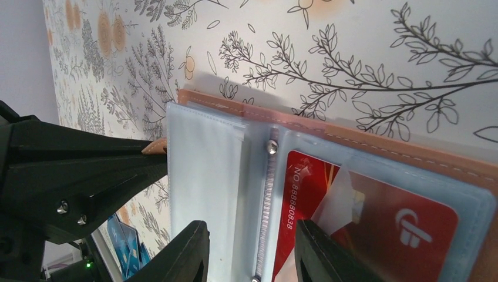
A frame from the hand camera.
The displacement from the fingertips to the card holder seen at (227, 175) in the end-effector frame is 13 millimetres to the left, 11 millimetres up and 23 millimetres forward.
